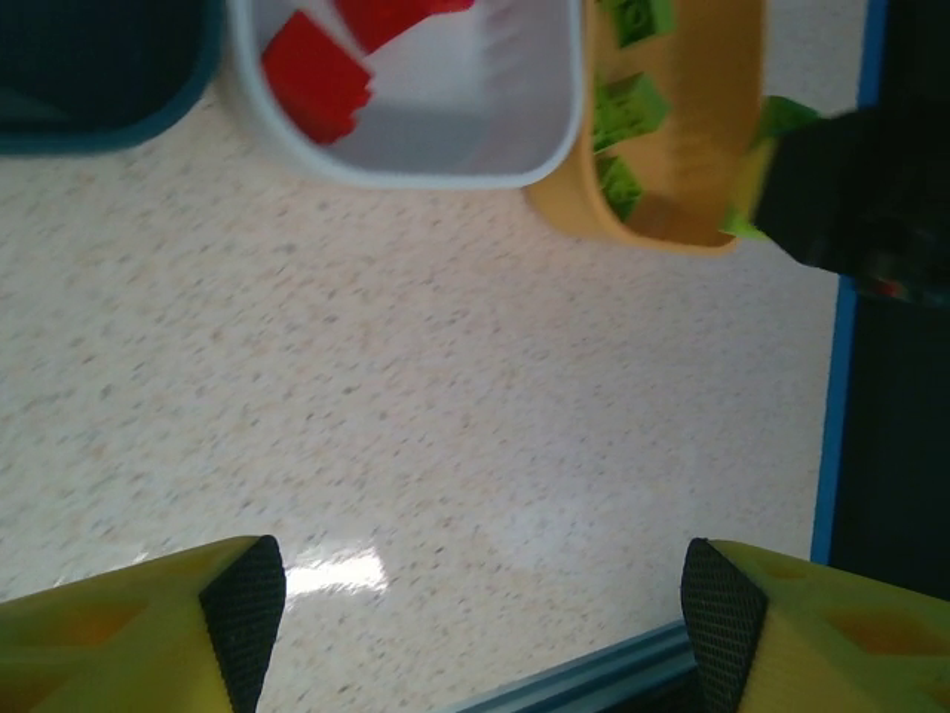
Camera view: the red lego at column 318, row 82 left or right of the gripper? left
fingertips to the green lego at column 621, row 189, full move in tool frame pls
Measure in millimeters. 85 to the right; 1 up; 304 forward
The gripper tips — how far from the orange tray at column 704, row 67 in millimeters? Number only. 413
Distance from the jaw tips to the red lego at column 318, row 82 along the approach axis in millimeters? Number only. 194
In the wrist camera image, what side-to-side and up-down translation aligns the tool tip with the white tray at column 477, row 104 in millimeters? 5 to the left; 52 up
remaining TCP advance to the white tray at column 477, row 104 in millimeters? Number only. 276
